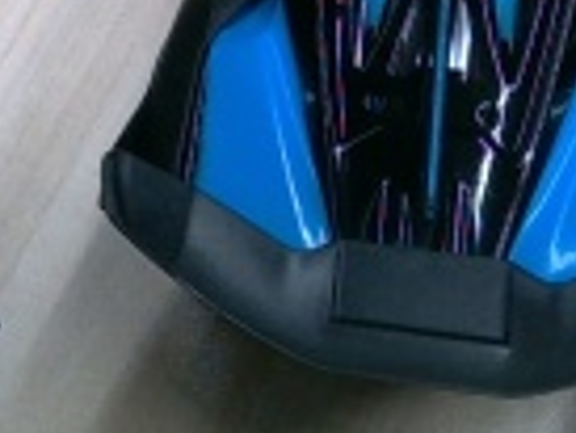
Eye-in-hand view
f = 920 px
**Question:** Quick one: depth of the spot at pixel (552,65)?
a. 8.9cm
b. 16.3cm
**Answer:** a

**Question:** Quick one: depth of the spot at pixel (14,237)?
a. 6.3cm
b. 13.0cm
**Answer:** b

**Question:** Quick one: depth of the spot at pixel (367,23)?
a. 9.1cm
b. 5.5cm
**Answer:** a

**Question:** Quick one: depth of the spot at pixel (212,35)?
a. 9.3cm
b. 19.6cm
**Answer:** a

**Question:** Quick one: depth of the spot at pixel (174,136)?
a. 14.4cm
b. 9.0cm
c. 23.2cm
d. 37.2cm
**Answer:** b

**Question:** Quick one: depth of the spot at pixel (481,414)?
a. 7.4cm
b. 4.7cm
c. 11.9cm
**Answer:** c

